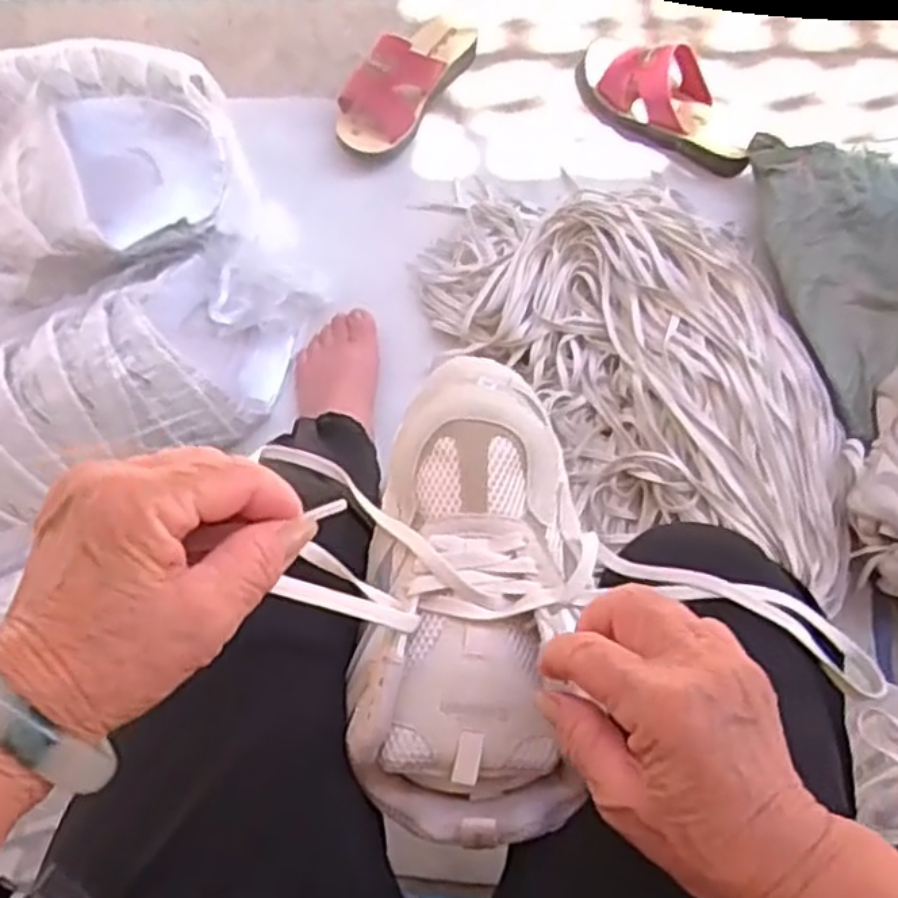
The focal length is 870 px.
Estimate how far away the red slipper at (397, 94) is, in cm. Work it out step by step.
Edge pixels: (447, 20), (347, 148)
Real size across the line of sight ≈ 18.6 cm
Size in the image = √((447 - 347)² + (148 - 20)²) = 162 px
Distance from the camera = focal length × real size / size in the image = 870 × 18.6 / 162 = 99.9 cm
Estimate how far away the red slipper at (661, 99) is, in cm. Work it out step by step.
Edge pixels: (575, 70), (747, 150)
Real size across the line of sight ≈ 21.7 cm
Size in the image = √((747 - 575)² + (150 - 70)²) = 190 px
Distance from the camera = focal length × real size / size in the image = 870 × 21.7 / 190 = 99.4 cm
